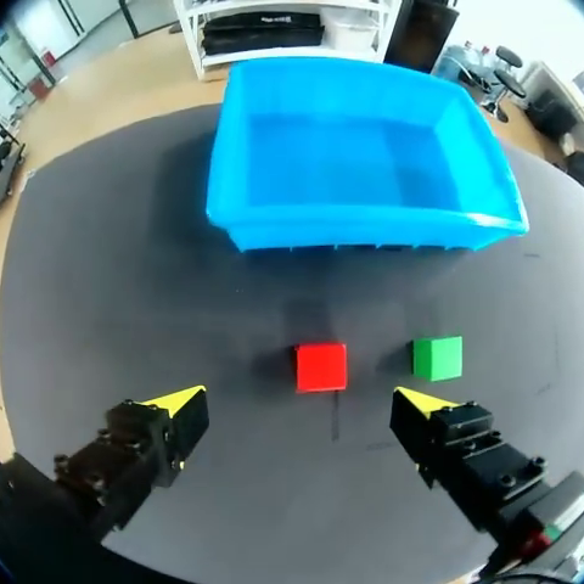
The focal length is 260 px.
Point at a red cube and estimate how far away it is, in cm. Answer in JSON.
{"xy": [320, 366], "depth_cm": 15.7}
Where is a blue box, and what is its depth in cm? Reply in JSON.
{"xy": [299, 224], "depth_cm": 13.5}
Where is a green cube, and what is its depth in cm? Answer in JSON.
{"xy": [436, 355], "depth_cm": 15.7}
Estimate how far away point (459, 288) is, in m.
0.195
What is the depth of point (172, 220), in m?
0.199
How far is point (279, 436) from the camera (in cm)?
17.7
